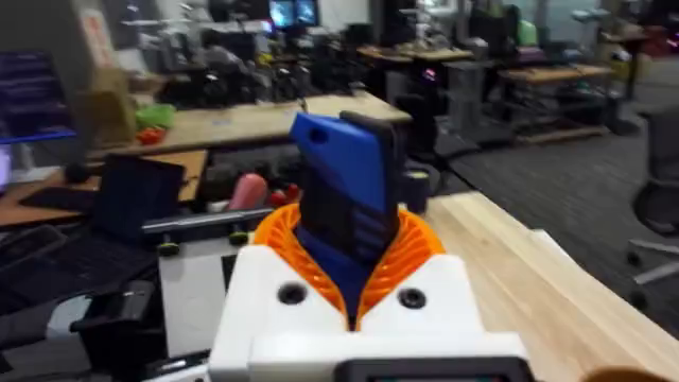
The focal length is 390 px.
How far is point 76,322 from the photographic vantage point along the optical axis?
0.38m

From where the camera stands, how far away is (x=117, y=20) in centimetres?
416.0

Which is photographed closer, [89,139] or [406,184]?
[406,184]

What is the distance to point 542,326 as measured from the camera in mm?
605

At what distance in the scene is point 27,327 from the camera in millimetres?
378

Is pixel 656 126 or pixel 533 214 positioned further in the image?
pixel 533 214

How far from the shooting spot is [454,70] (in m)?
3.75

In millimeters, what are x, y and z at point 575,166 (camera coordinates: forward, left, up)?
(3117, -1861, 157)

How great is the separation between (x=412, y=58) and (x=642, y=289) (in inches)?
129.67

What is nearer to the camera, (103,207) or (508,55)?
(103,207)

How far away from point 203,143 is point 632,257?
2.29 meters

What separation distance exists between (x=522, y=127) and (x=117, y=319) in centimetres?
408.4

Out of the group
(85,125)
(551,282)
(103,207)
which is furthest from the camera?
(85,125)

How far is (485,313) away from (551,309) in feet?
0.36

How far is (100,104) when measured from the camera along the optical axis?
76.83 inches

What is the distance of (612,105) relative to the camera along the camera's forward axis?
3.84 meters

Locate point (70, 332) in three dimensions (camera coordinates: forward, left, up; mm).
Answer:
(376, 266, -143)

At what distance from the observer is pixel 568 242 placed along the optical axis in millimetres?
2172

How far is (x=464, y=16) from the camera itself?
4156 mm

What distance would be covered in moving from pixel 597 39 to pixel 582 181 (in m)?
2.07

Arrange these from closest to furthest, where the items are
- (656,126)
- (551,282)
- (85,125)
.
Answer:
(551,282) < (656,126) < (85,125)

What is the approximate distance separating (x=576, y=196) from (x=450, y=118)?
1586 mm

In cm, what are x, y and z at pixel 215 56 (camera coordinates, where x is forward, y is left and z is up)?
(362.2, 119.6, 120.4)
